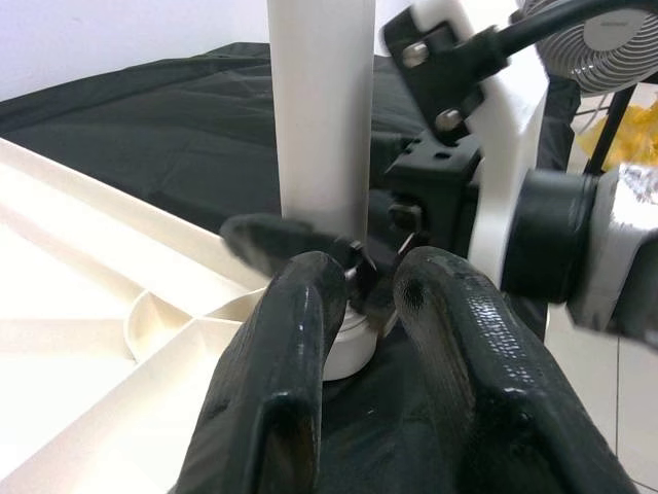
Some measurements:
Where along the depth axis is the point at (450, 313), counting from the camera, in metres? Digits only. 0.068
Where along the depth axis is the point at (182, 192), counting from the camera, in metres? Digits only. 0.341
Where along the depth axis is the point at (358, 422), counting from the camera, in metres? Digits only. 0.202
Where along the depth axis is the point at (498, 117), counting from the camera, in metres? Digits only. 0.115
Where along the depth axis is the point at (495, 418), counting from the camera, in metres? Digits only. 0.056
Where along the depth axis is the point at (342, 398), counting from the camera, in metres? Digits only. 0.208
